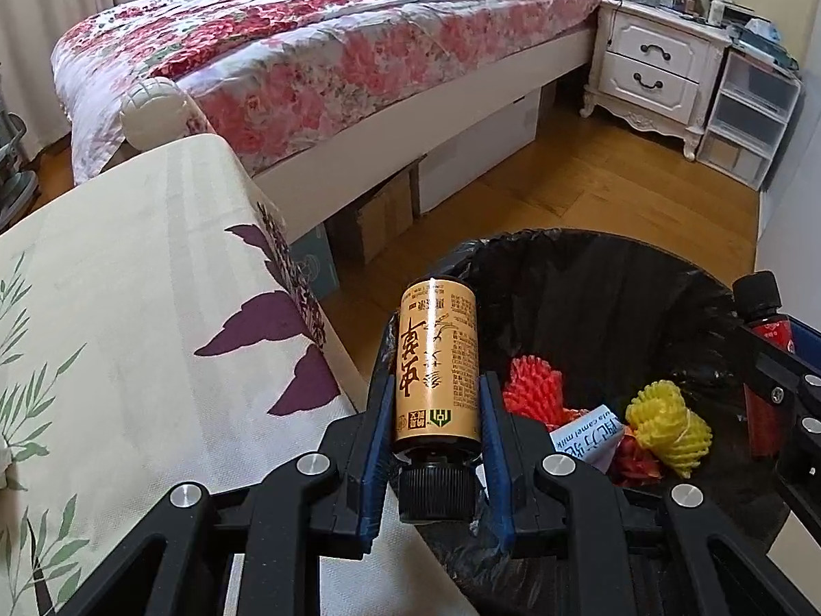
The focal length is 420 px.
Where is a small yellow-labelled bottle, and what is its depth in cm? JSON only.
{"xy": [435, 440], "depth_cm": 9.9}
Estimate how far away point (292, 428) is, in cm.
13.9
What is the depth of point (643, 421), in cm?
28.0
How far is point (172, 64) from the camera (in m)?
0.460
